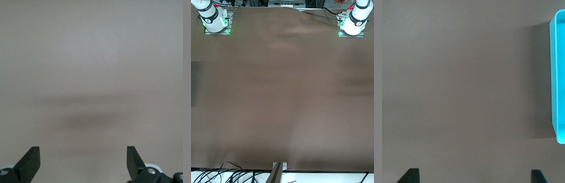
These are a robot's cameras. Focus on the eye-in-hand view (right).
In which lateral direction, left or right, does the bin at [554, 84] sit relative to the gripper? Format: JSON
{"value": "right"}

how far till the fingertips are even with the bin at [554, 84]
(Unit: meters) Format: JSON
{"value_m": 0.325}

